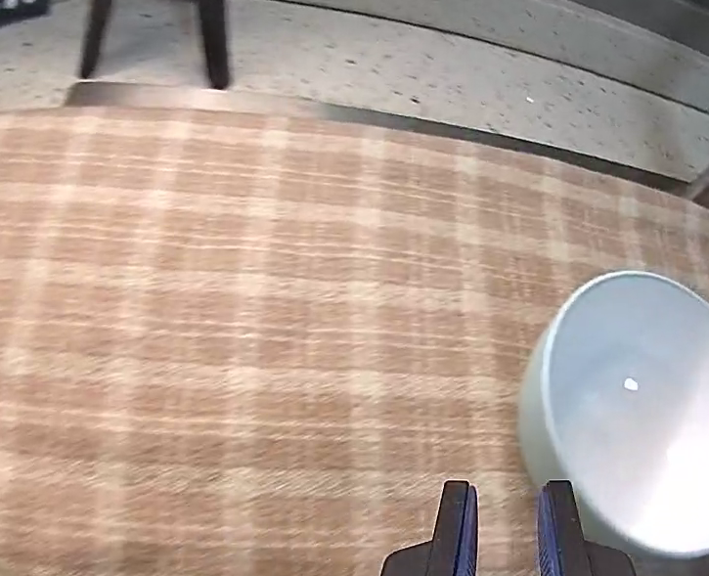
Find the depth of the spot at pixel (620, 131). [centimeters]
39.5 centimeters

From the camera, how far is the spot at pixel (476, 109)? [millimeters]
370 millimeters

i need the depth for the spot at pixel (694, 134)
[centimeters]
41.8 centimeters

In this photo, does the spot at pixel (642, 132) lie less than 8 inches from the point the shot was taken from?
no

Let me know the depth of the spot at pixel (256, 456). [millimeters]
213 millimeters

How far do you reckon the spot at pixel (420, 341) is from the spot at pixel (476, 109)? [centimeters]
19.1 centimeters

